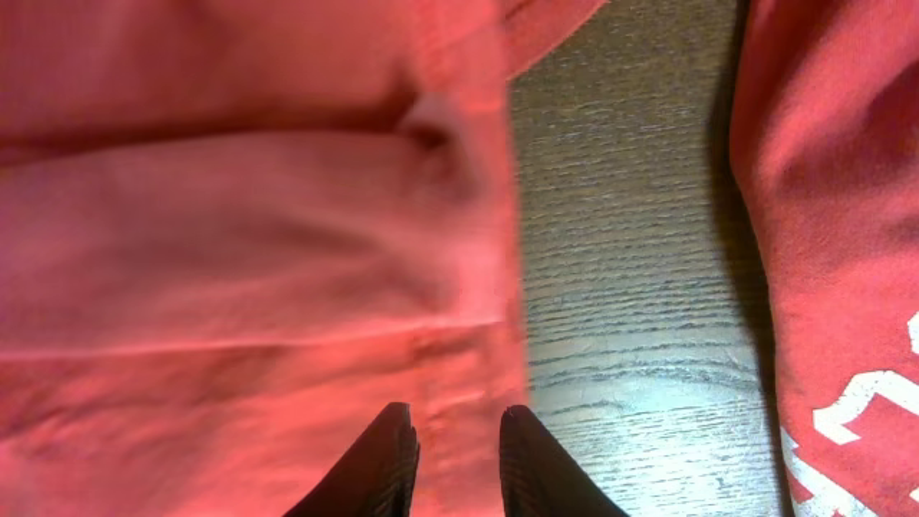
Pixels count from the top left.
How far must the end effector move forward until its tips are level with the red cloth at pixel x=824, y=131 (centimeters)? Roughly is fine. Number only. 5
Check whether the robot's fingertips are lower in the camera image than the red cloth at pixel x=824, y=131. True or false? True
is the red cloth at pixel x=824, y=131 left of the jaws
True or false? False
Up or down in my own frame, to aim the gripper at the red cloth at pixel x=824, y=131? up
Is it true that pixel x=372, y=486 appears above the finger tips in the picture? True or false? False
